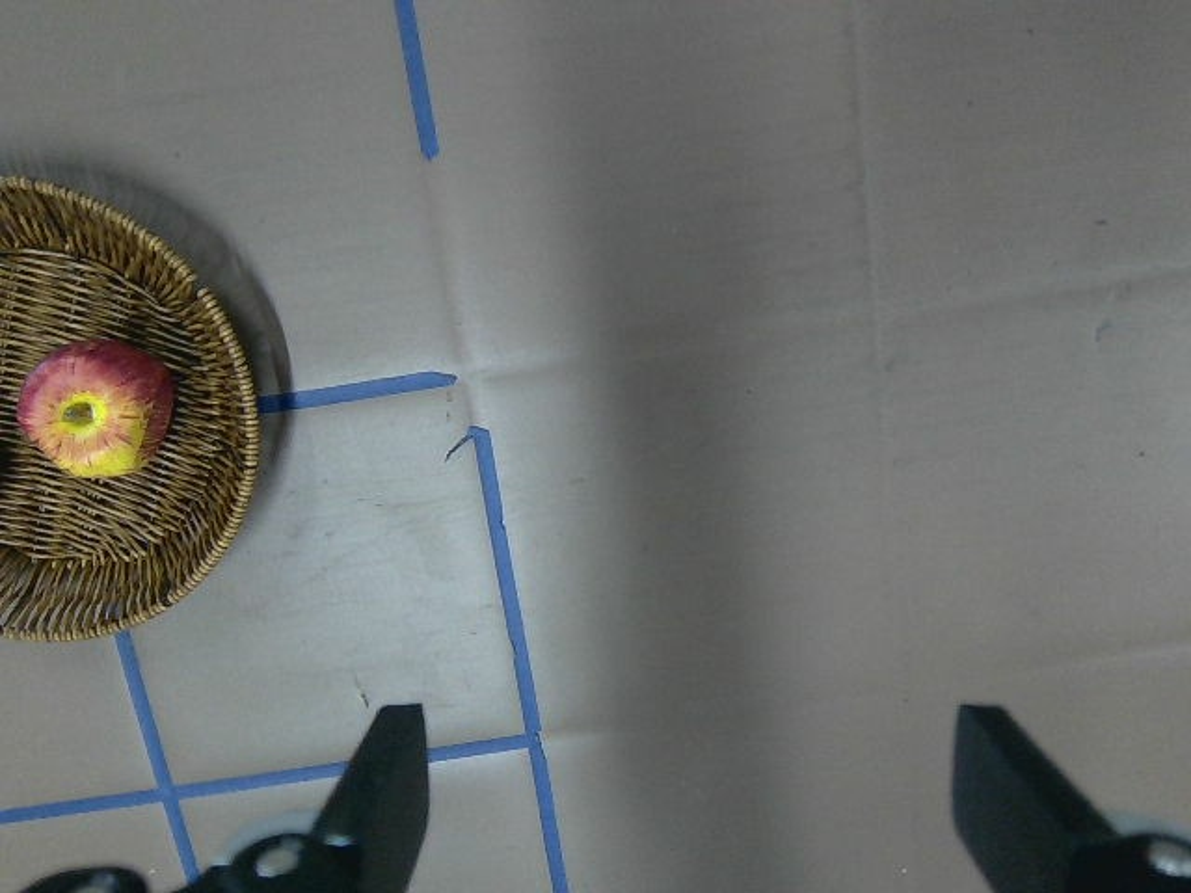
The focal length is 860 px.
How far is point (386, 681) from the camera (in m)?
0.528
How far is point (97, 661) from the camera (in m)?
0.512
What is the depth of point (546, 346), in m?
0.494
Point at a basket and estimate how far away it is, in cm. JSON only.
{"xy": [101, 553], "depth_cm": 49.2}
